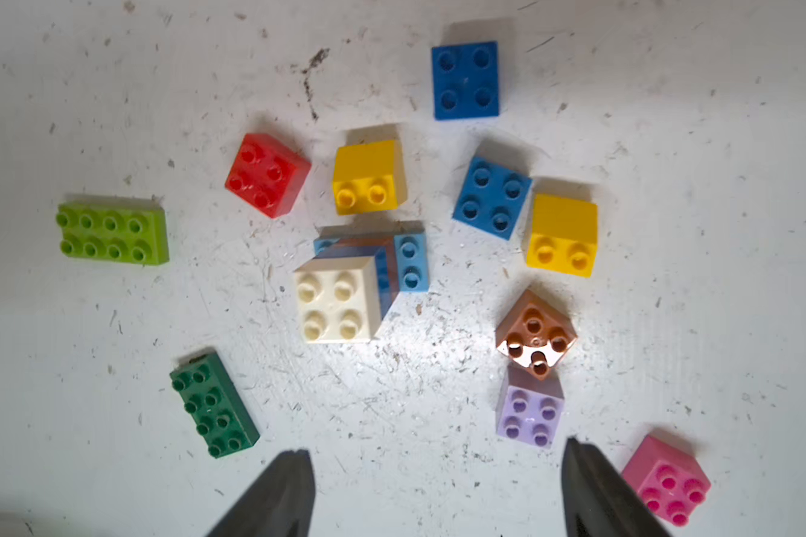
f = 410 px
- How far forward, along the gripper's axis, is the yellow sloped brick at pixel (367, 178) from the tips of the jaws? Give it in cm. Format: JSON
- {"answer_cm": 12.9}
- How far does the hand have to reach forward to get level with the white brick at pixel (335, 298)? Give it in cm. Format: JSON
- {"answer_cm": 8.0}
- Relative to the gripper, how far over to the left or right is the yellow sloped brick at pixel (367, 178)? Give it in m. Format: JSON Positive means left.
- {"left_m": 0.032}
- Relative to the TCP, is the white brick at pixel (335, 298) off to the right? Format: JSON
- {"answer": false}
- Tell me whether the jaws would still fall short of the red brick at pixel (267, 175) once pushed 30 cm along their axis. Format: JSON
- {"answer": false}
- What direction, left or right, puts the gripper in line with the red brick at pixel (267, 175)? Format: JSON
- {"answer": "left"}
